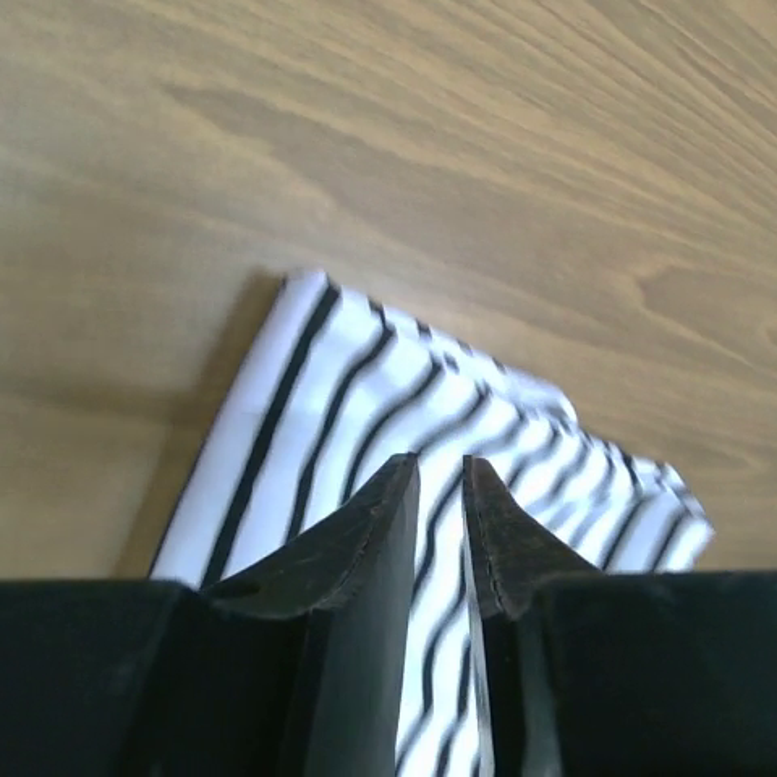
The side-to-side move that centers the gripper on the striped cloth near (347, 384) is 2.9 cm to the left.
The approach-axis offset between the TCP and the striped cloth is 4.1 cm.
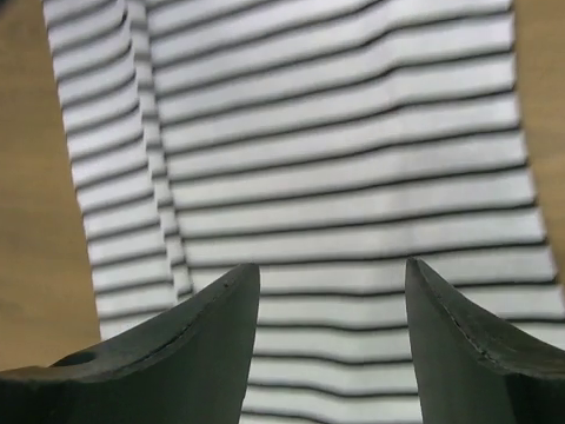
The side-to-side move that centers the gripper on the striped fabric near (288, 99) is 2.7 cm to the left.
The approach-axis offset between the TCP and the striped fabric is 13.6 cm.
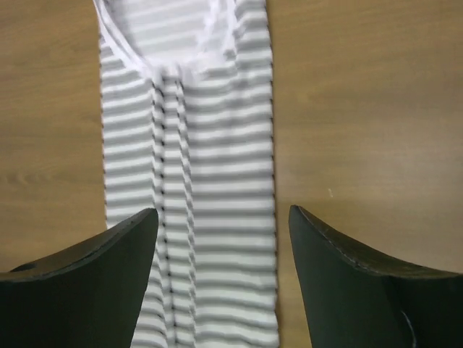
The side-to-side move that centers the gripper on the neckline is 10.9 cm to the left.
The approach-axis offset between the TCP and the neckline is 23.2 cm.
